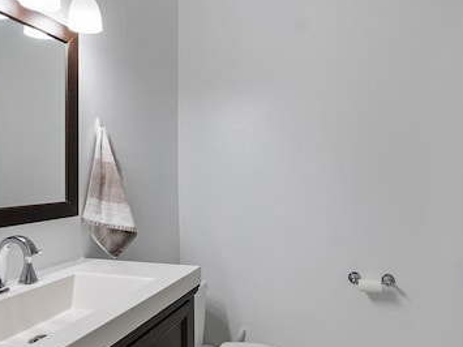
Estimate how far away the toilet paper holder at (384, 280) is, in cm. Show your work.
Endpoints: (347, 277), (395, 280)
Actual size ≈ 24.4 cm
Apparent size = sqrt((395 - 347)^2 + (280 - 277)^2) = 48 px
Focal length ≈ 410 px
Distance = focal length * actual size / apparent size = 410 * 24.4 / 48 = 208.4 cm
